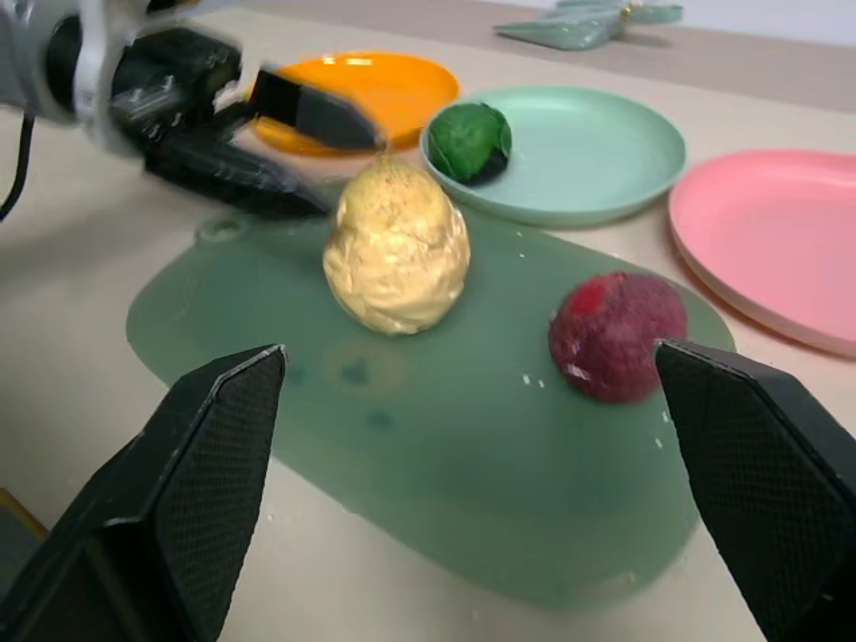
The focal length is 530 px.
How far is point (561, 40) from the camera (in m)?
0.59
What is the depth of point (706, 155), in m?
0.40
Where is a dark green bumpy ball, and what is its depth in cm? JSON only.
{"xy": [471, 134], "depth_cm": 35.6}
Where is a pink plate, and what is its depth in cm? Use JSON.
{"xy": [763, 220], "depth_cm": 33.3}
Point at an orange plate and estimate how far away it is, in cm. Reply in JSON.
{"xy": [399, 90], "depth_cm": 51.0}
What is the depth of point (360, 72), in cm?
53.1
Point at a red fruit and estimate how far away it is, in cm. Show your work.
Location: (607, 324)
Edge pixels: (583, 392), (648, 275)
Apparent span = √((648 − 583)² + (392 − 275)²) = 134 px
Real span ≈ 5.9 cm
Distance = focal length × real span / apparent span = 530 × 5.9 / 134 = 23.3 cm
